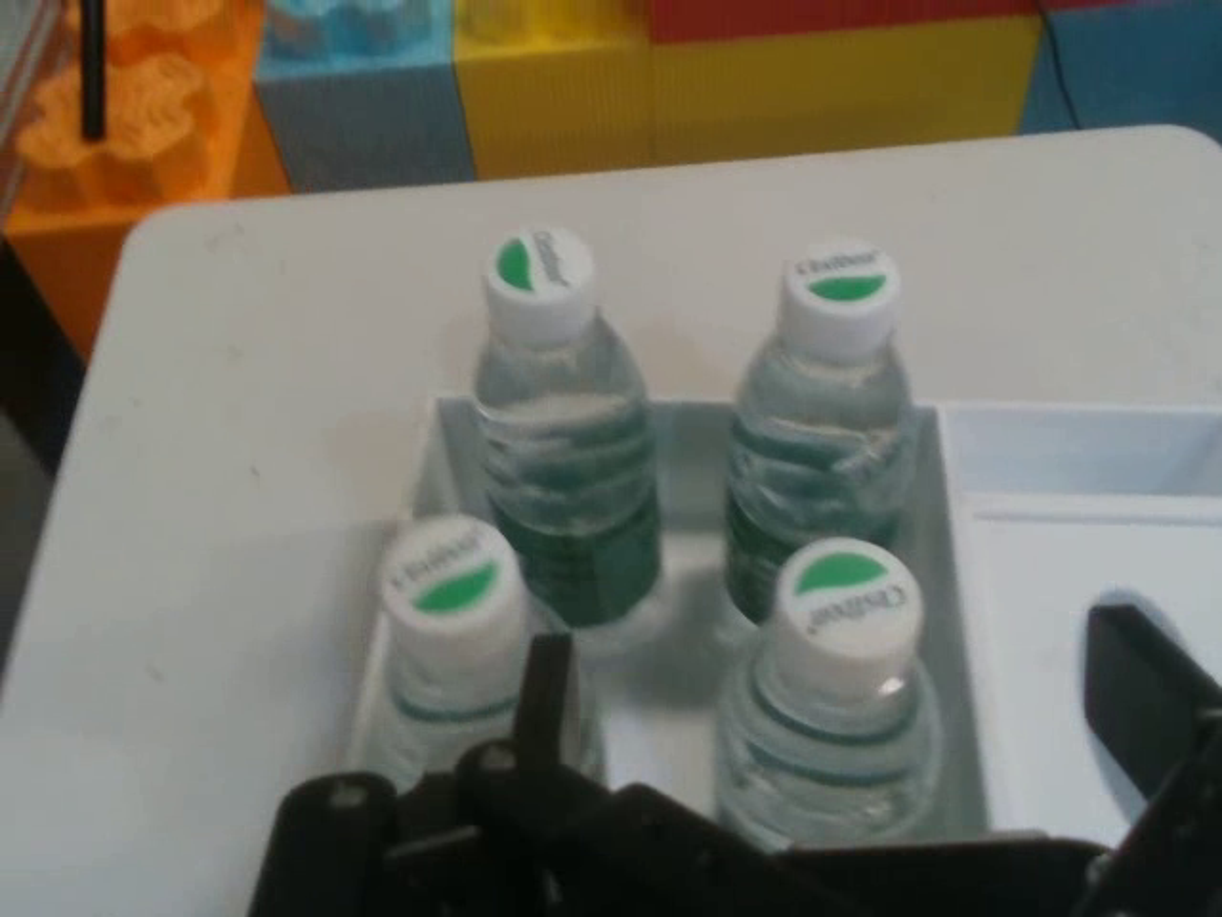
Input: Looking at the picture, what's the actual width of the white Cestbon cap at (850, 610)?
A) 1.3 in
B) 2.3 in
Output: A
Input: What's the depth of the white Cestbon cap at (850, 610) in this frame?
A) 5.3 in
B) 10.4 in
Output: B
